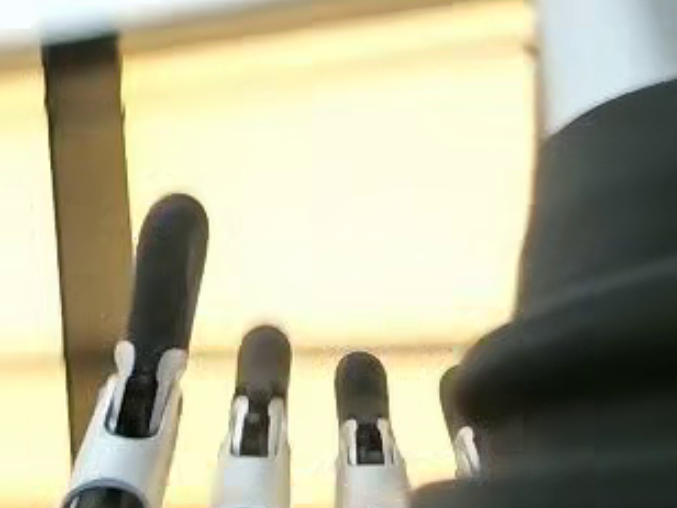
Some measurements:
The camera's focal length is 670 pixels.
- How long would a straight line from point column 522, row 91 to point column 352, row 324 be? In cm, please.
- 23.1 cm
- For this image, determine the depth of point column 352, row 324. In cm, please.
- 57.5 cm
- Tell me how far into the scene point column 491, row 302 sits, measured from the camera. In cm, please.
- 54.7 cm
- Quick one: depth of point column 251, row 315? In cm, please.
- 59.6 cm
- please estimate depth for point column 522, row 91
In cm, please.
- 52.0 cm
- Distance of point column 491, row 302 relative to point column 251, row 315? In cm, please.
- 20.4 cm
